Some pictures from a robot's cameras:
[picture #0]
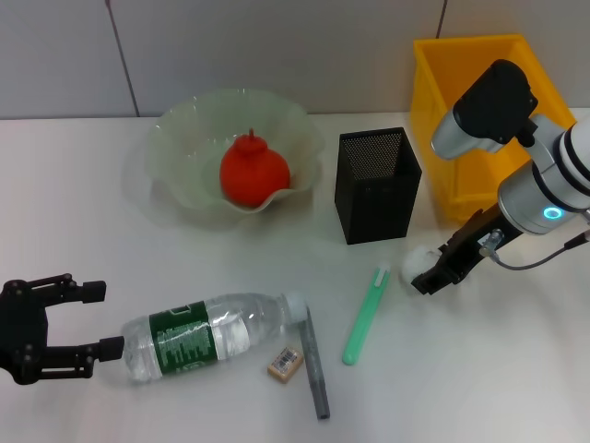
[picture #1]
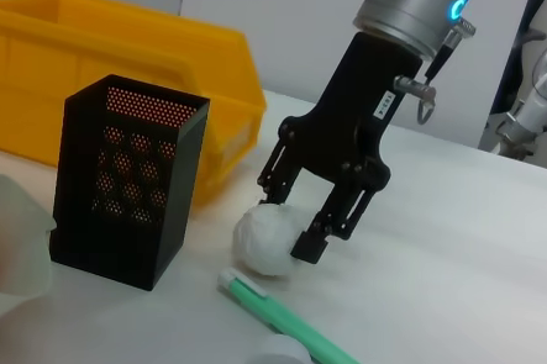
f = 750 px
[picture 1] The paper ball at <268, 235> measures 4.2 cm across.
